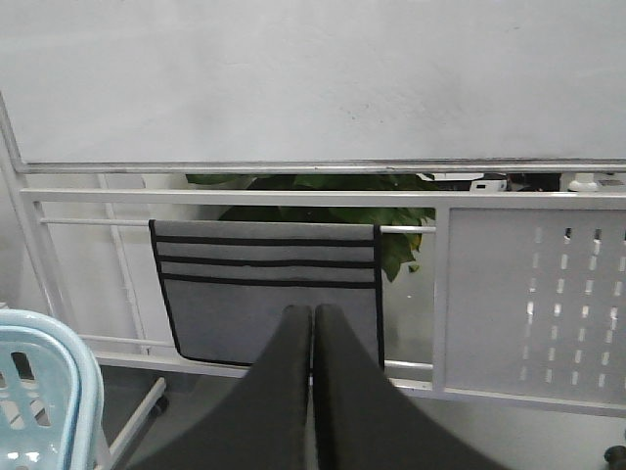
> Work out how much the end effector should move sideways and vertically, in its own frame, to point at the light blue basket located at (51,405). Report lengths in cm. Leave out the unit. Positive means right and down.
(-14.7, 12.8)
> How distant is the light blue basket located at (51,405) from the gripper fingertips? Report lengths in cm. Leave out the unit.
23.0
